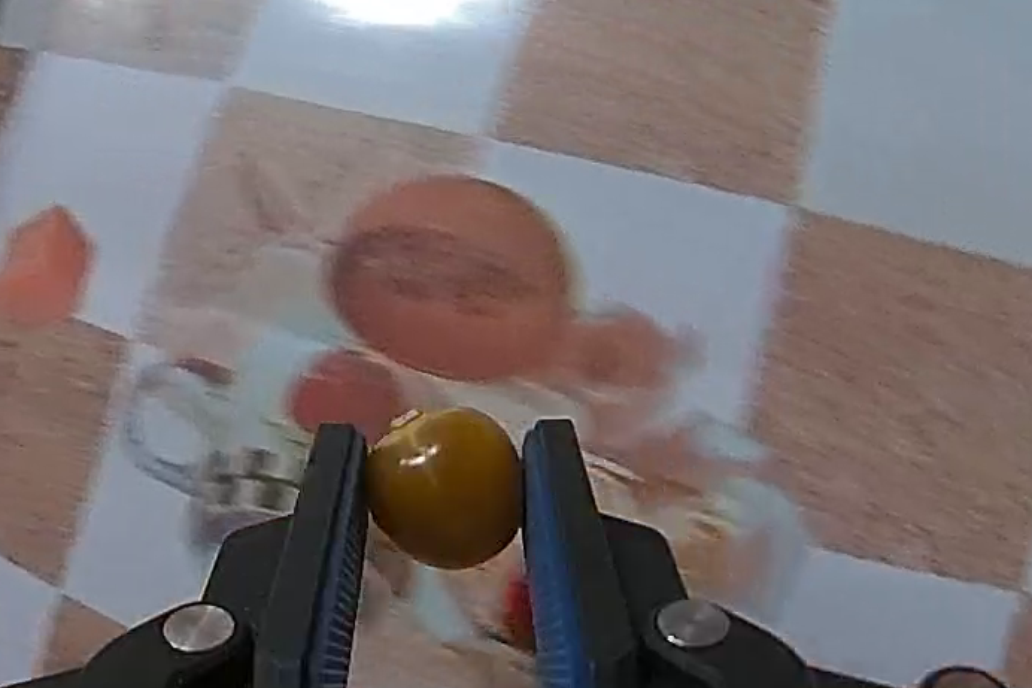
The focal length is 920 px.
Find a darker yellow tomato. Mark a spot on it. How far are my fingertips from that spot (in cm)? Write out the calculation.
Where the fingertips would meet: pixel (446, 475), depth ≈ 12.9 cm
Darker yellow tomato: pixel (448, 488), depth ≈ 11.4 cm
Ahead = object depth - fingertip depth = 11.4 - 12.9 = -1.5 cm
Right of the fingertips ≈ 0.0 cm
Down from the fingertips ≈ -0.2 cm
Total distance = √(ahead² + right² + down²) = √((-1.5)² + 0.0² + (-0.2)²) = 1.5 cm
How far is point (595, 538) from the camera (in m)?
0.094
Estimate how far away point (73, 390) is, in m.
0.205
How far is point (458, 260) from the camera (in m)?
0.190
